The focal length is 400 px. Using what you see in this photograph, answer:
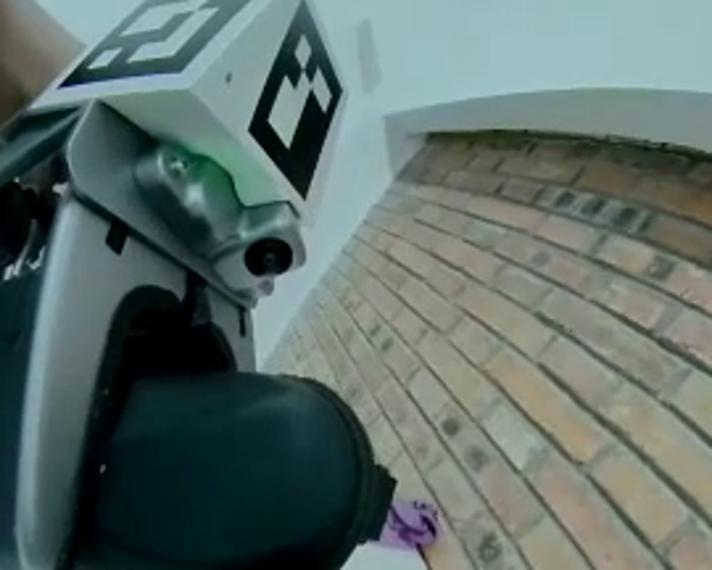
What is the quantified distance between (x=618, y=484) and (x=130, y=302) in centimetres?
46.6

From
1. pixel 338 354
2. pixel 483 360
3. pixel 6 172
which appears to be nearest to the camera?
pixel 6 172

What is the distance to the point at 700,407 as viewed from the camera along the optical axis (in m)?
0.334

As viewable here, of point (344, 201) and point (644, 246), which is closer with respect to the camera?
point (644, 246)

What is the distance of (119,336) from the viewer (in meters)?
0.110

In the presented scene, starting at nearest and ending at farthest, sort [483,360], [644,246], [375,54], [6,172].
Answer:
[6,172] < [644,246] < [483,360] < [375,54]

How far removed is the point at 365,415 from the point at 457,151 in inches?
29.85

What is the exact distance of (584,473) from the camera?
382 millimetres

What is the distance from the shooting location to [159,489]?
0.088 m

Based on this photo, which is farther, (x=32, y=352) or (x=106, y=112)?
(x=106, y=112)

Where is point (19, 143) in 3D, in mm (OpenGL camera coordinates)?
(-114, 58, -118)

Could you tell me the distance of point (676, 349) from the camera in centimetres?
39.3

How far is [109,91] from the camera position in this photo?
0.390 feet

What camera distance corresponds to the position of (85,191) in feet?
0.363

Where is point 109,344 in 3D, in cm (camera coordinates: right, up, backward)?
(-7.3, -1.4, -10.6)

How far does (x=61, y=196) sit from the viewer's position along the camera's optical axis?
0.109m

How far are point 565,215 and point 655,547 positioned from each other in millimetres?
528

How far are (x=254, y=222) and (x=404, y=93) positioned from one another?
4.066 feet

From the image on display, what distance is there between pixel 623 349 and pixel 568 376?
77 millimetres

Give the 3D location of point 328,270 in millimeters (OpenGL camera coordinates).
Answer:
(-91, 50, -1351)

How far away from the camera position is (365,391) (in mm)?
798
